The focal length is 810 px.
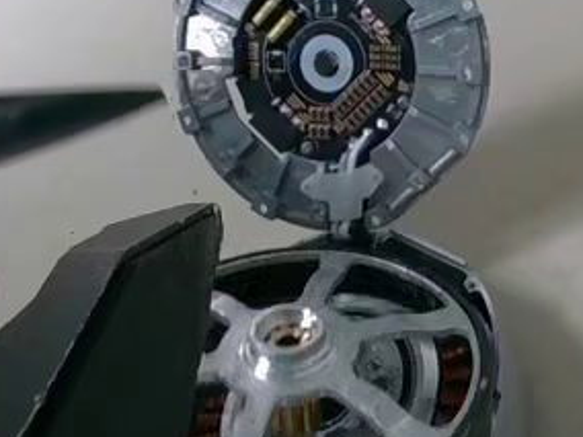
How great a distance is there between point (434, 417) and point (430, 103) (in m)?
0.082

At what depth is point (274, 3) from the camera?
217 mm

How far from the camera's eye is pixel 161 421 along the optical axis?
0.085m

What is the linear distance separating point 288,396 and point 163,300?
0.092 meters

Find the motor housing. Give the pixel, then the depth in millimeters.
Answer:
(339, 435), 172 millimeters

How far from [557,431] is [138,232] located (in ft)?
0.444

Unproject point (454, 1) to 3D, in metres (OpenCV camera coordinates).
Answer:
(0.042, -0.056, 0.201)

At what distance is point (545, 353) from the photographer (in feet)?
0.675

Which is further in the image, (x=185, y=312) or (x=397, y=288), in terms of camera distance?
(x=397, y=288)

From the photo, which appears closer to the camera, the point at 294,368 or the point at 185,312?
the point at 185,312

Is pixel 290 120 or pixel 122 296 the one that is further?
pixel 290 120

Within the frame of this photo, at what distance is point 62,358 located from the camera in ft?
0.226

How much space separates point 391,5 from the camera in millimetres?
208

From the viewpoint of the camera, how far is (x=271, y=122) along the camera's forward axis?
0.225 m

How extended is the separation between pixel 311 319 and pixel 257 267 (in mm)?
28

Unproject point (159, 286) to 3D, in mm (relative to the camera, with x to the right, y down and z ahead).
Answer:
(-13, 7, 85)

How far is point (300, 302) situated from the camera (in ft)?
0.646

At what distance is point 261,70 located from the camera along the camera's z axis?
8.75 inches
